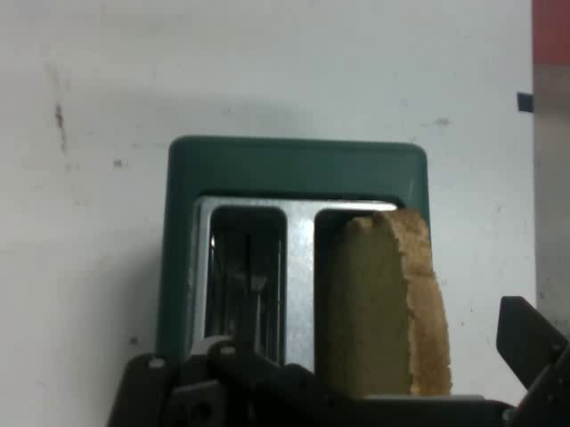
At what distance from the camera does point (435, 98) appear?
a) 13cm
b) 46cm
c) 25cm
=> b) 46cm
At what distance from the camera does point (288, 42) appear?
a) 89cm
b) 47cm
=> b) 47cm
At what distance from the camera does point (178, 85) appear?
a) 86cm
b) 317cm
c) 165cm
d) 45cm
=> d) 45cm
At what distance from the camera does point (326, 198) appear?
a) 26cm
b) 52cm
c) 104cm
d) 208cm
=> a) 26cm
